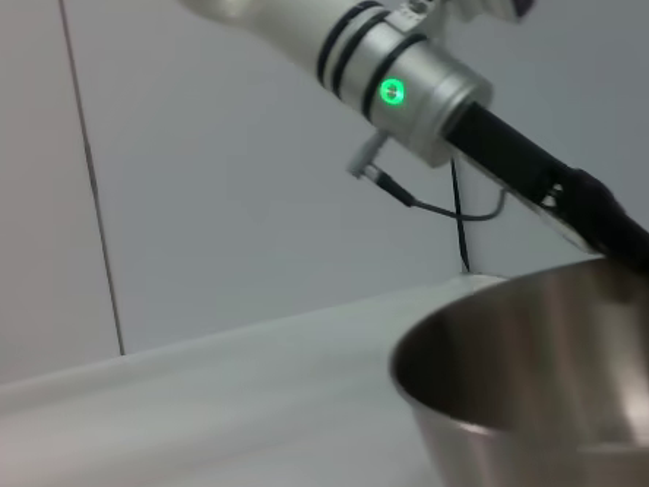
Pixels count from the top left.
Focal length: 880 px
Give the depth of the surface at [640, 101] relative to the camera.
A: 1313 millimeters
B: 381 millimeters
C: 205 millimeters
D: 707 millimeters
D
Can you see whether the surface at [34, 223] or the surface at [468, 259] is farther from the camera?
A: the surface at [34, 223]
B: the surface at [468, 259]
B
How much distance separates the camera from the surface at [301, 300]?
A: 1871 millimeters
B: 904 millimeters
B
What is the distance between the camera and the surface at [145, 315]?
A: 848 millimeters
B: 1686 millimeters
A
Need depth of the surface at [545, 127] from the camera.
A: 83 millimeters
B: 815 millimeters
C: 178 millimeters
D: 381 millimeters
B
